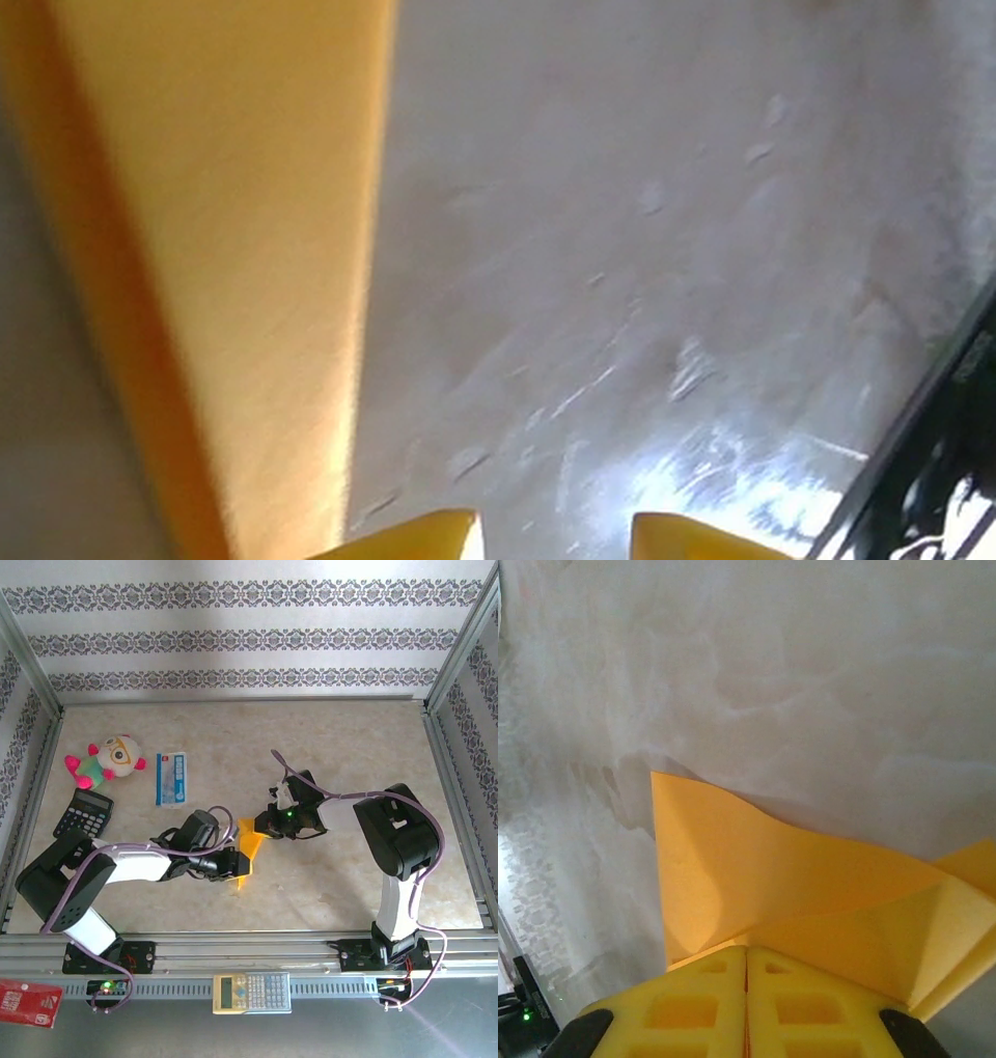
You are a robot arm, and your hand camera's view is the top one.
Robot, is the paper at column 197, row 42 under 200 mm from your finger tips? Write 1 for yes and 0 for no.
1

